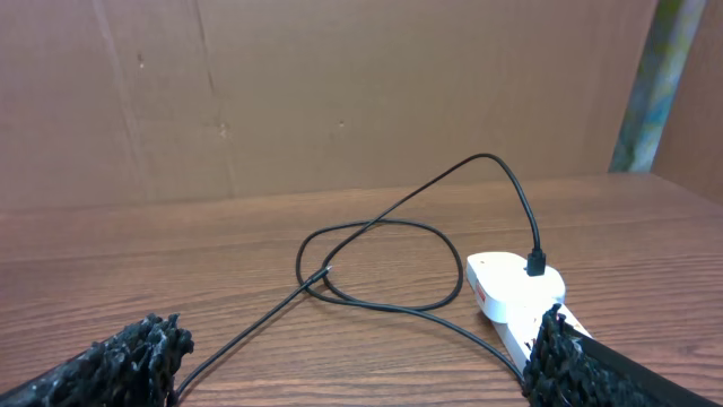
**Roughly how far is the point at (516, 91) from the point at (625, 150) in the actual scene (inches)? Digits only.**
9.3

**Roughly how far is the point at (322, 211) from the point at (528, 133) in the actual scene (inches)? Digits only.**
14.4

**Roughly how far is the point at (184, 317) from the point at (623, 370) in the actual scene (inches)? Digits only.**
15.1

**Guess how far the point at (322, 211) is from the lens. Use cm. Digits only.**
56.2

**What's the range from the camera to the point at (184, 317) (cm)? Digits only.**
36.7

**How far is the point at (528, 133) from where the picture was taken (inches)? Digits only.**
24.1

